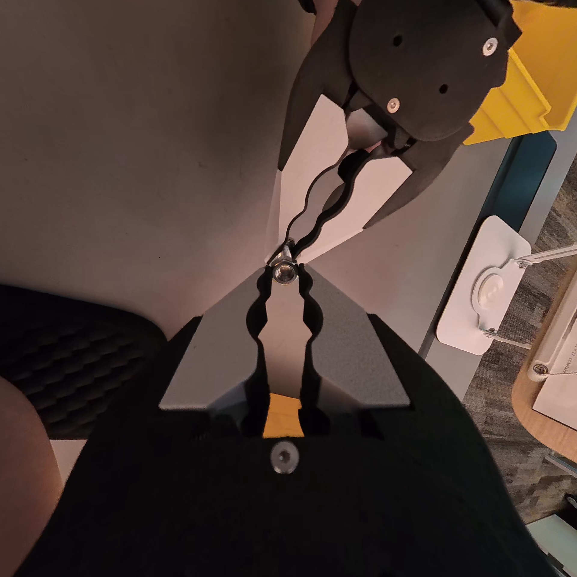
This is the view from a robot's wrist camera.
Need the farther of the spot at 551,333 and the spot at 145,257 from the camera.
Out of the spot at 551,333 and the spot at 145,257, the one further from the camera is the spot at 551,333.

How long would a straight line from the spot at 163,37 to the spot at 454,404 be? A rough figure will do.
distance from the spot at 163,37 to the spot at 454,404 is roughly 31 cm

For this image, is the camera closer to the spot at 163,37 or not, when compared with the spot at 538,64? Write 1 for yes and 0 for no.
1

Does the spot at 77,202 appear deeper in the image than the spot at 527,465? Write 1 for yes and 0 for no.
0

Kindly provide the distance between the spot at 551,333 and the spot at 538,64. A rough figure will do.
In the real scene, the spot at 551,333 and the spot at 538,64 are separated by 32 cm, point to point.

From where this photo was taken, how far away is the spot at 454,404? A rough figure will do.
Judging by eye, the spot at 454,404 is 6 cm from the camera.

